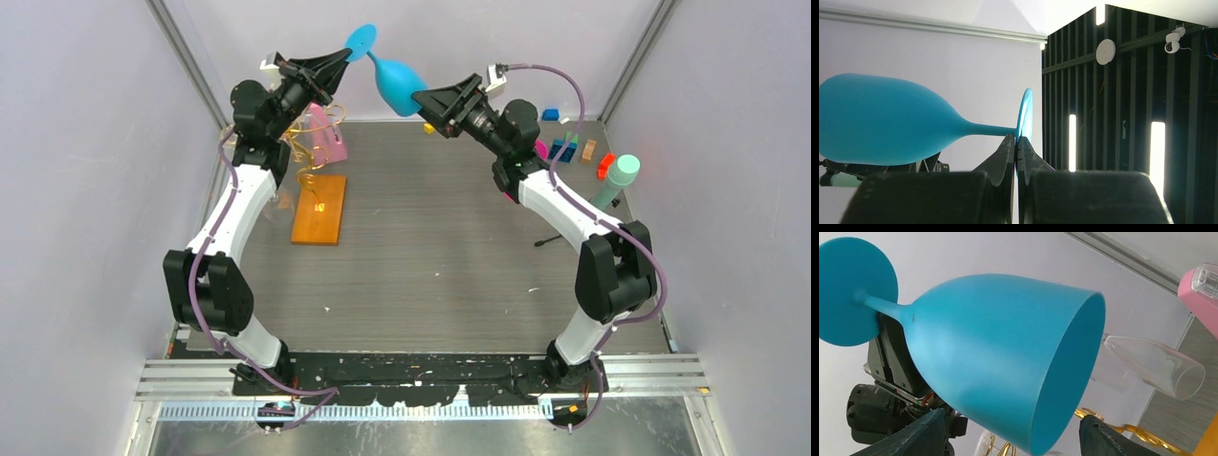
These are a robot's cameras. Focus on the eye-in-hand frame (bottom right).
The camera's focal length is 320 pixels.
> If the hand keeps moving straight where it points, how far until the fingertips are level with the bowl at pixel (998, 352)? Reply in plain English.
Looking down the gripper's axis, the fingertips are behind the bowl at pixel (998, 352) by 1.0 cm.
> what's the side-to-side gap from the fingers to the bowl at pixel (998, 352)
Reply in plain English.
Compared with the fingertips, the bowl at pixel (998, 352) sits off to the side by 0.5 cm to the left.
